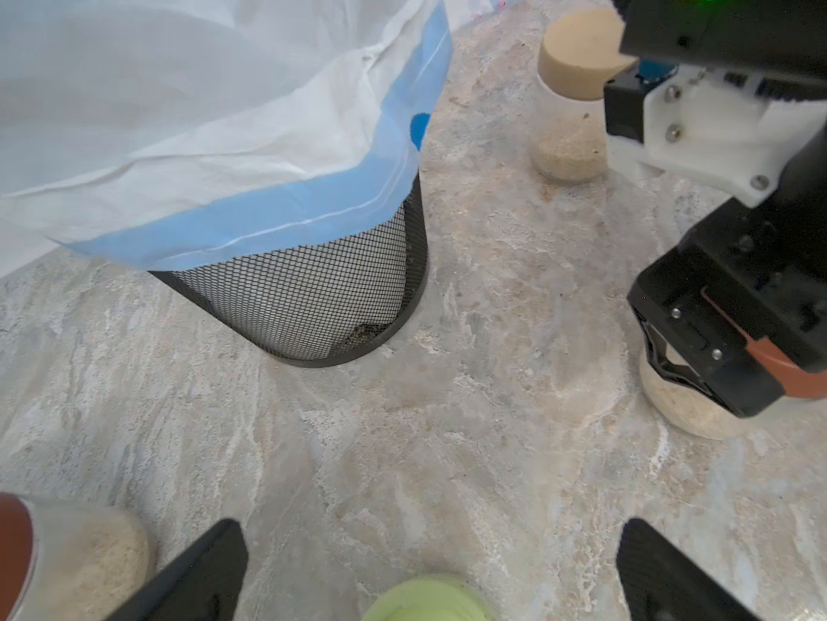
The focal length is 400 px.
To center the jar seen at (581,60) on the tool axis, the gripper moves 4in to the right and 4in up.
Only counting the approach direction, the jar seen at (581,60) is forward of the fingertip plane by 11in.
